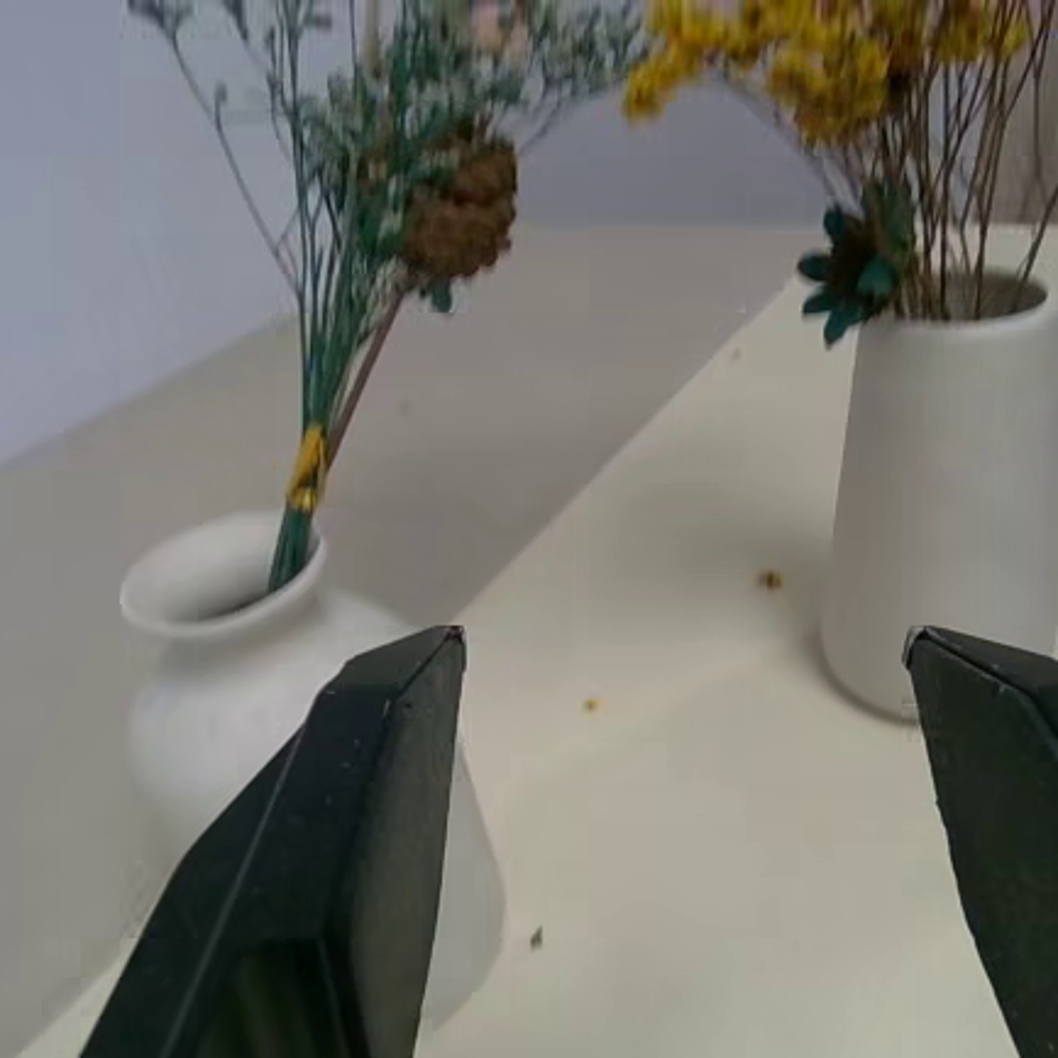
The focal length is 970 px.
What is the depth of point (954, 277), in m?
0.264
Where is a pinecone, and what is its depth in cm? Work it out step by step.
Position in the image: (460, 221)
Endpoints: (411, 268), (516, 176)
Apparent span = sqrt((516 - 411)**2 + (268 - 176)**2) = 140 px
Real span ~ 3.1 cm
Distance from the camera = focal length * real span / apparent span = 970 * 3.1 / 140 = 21.5 cm
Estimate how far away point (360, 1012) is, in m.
0.064
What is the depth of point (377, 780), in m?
0.070
